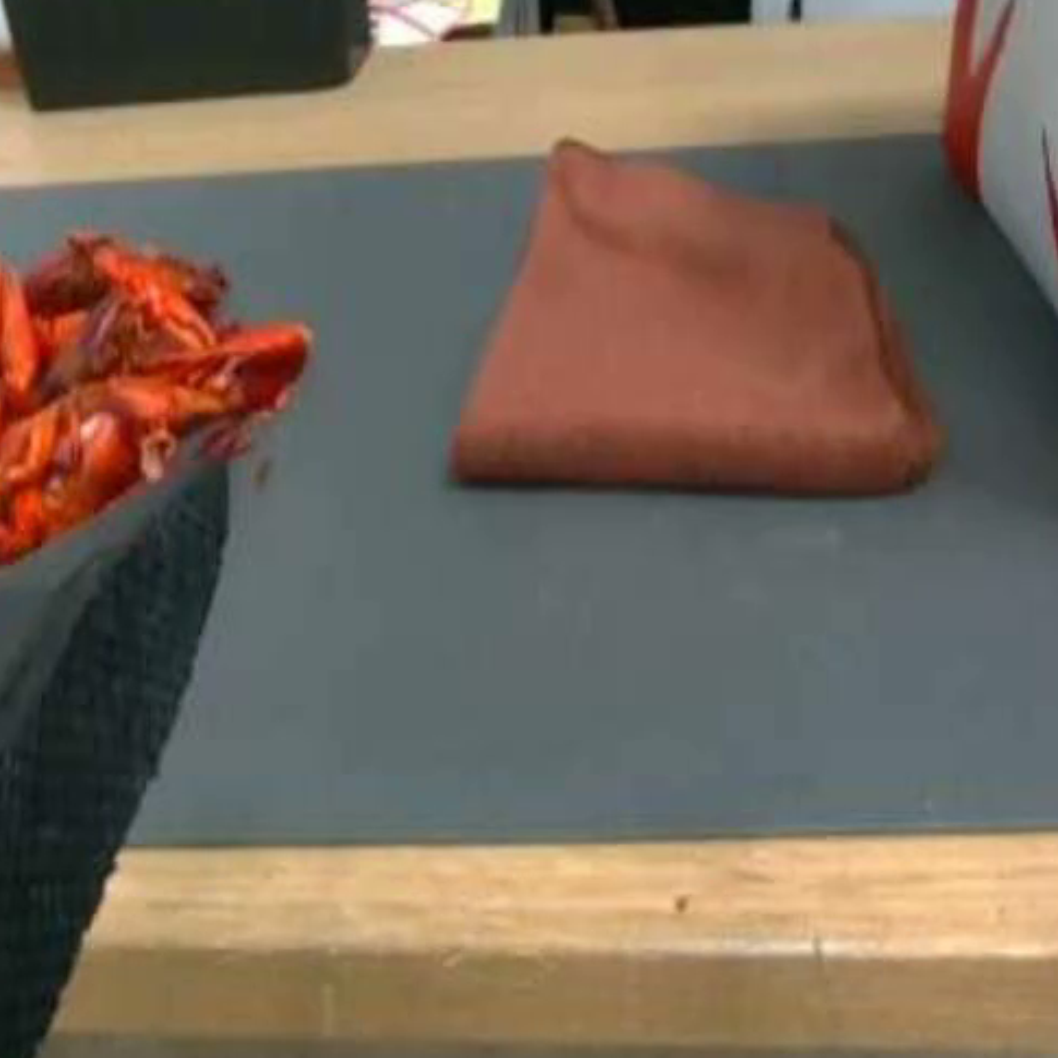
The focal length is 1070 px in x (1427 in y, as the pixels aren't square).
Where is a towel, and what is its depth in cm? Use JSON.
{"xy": [692, 337], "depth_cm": 37.0}
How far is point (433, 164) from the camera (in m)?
0.59
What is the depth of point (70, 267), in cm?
41.4
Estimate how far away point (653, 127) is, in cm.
61.9
